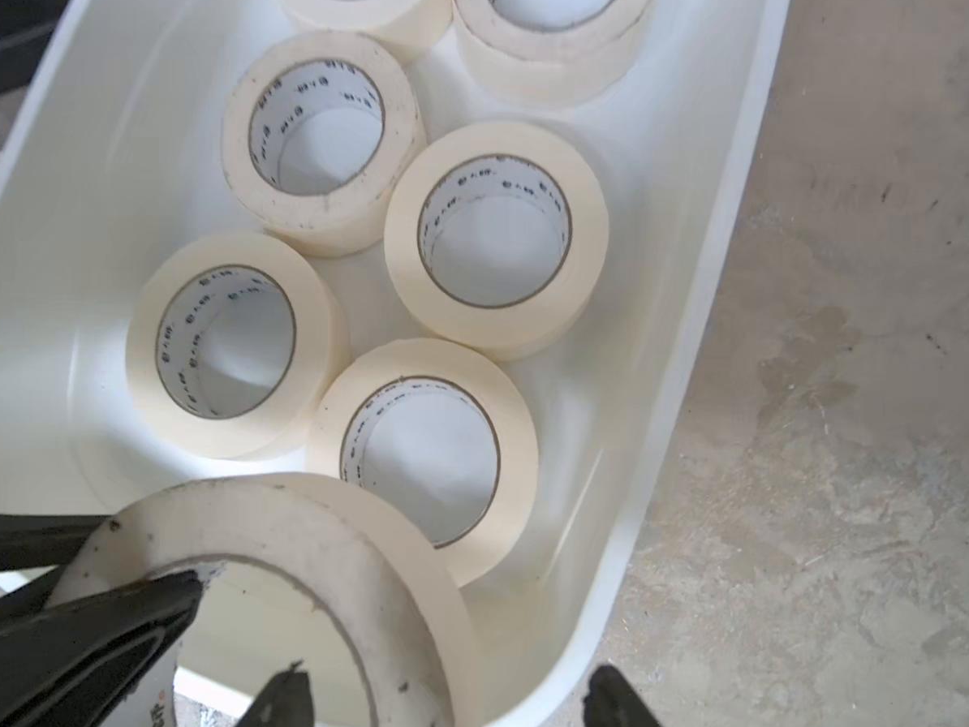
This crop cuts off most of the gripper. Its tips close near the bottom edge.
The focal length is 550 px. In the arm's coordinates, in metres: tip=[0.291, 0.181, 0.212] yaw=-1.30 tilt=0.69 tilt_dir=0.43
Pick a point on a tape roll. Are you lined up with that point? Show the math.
Tape roll: pixel (328, 74)
Going straight down, the gripper lands at: (457, 666)
Error right in the picture ≈ -0.093 m
Error up in the picture ≈ 0.269 m
Picture right, in the arm's axes = (cos(yaw), sin(yaw)) = (cos(-1.30), sin(-1.30)) = (0.267, -0.964)
Picture up, in the arm's axes = (-sin(yaw), cos(yaw)) = (0.964, 0.267)
Move = error right * picture right + error up * picture up = -0.093 * (0.267, -0.964) + 0.269 * (0.964, 0.267) = (0.234, 0.161) m
New position = tip + move = (0.291, 0.181) + (0.234, 0.161) = (0.525, 0.342) m
Distance to move = sqrt(0.234^2 + 0.161^2) = 0.284 m
Lined up (within 0.02 m)? 0.284 >= 0.02, so no
